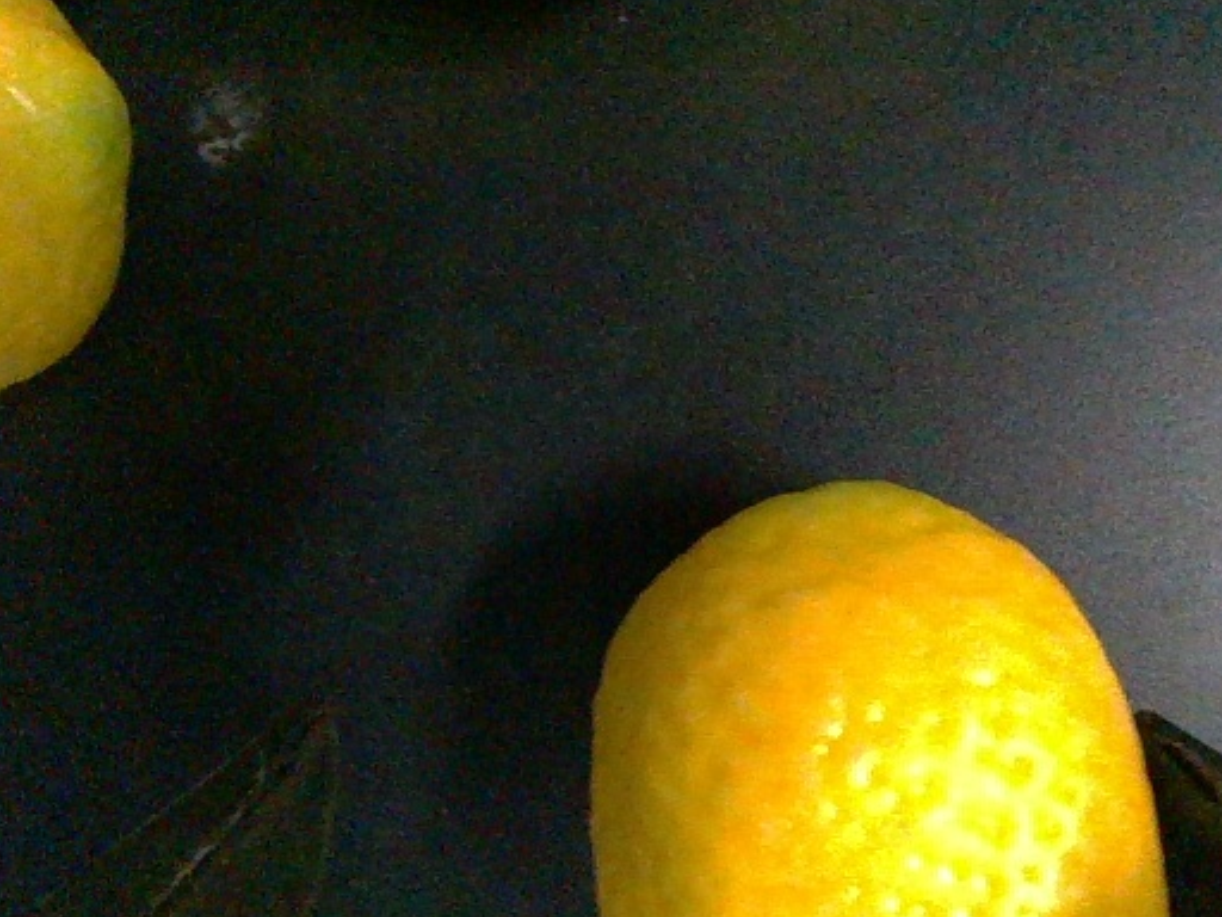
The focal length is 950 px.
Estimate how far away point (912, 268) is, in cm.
12.8
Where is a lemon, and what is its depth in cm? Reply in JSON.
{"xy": [877, 851], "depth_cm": 7.3}
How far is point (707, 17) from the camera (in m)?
0.13
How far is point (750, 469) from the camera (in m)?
0.13
